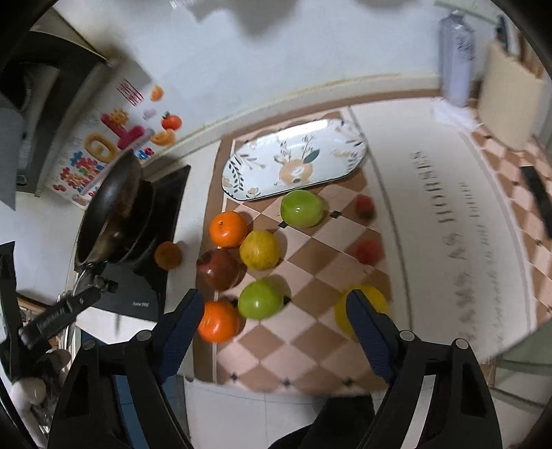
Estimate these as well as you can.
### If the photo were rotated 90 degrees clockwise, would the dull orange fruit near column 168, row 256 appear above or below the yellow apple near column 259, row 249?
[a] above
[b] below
[a] above

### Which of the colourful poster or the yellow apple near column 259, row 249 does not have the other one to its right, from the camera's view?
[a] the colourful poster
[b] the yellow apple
[b] the yellow apple

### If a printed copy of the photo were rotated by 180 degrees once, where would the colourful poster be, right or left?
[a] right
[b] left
[a] right

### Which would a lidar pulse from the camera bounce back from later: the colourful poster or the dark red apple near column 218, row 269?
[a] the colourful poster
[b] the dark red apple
[a] the colourful poster

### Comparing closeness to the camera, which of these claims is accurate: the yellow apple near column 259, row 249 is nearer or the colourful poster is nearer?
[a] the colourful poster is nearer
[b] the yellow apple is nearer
[b] the yellow apple is nearer

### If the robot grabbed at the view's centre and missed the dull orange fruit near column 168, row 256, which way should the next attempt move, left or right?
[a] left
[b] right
[a] left

